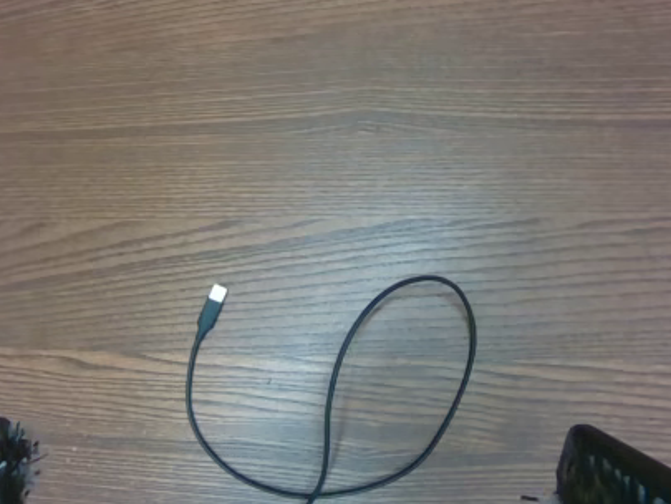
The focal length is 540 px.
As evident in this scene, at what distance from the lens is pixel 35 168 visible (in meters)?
0.500

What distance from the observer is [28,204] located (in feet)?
1.621

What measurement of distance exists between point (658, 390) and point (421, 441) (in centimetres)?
19.0

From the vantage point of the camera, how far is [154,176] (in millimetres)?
492

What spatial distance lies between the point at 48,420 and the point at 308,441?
23.2 centimetres

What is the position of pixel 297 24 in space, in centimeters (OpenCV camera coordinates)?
(-3.7, -21.7, 51.0)

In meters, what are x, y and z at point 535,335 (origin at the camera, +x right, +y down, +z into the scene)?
(0.163, 0.068, 0.450)

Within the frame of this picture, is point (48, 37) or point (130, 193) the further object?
point (48, 37)

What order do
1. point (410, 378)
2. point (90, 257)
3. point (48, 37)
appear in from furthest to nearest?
point (48, 37) > point (90, 257) > point (410, 378)

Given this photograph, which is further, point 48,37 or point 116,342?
point 48,37

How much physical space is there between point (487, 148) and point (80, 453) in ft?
1.458

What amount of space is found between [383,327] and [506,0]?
0.319 meters

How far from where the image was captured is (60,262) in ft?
1.583

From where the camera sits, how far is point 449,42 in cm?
49.8

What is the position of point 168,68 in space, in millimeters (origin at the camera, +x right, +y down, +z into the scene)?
(-162, -177, 510)

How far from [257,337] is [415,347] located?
0.439 feet

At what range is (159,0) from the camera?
0.523m

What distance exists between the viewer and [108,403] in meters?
0.458

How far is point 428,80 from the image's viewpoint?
49.3 cm

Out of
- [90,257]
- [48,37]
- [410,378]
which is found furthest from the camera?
[48,37]

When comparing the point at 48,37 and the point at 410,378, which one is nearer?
the point at 410,378

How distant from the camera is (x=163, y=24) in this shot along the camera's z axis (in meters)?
0.518

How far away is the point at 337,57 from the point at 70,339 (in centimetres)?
35.6
